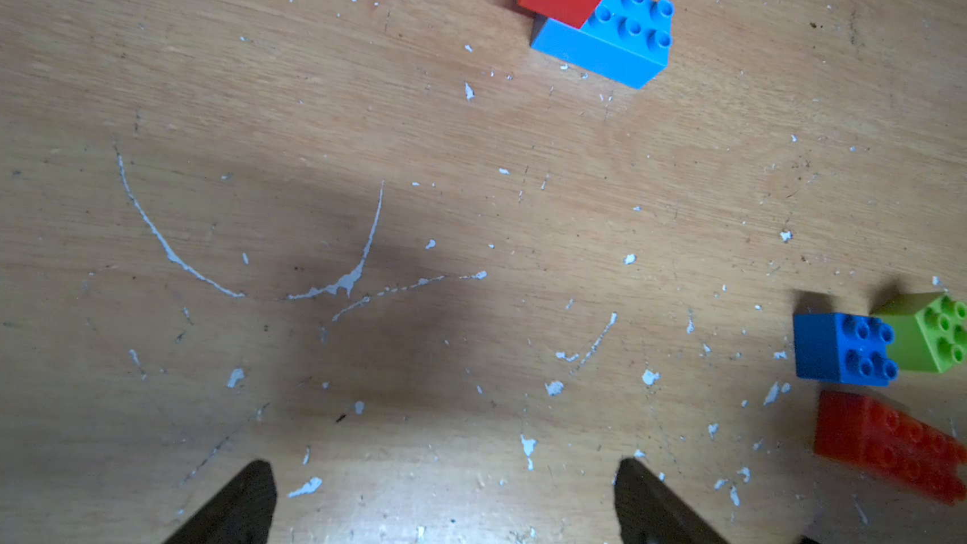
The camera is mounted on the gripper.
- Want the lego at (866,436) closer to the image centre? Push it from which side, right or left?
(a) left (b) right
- (b)
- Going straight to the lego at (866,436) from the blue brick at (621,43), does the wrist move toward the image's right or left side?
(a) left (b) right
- (b)
